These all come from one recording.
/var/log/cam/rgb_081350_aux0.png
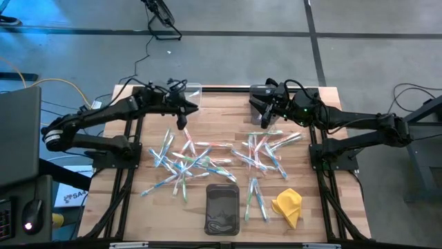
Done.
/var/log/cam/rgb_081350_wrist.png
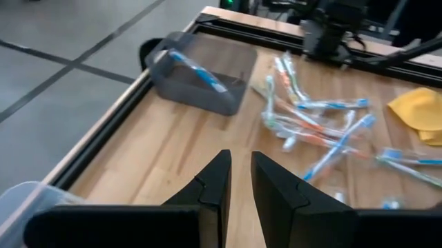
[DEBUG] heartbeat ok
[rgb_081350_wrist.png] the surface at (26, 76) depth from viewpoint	1758mm
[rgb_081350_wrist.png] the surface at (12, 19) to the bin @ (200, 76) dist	2958mm
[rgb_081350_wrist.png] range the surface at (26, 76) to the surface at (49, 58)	272mm
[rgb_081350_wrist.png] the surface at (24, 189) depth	241mm
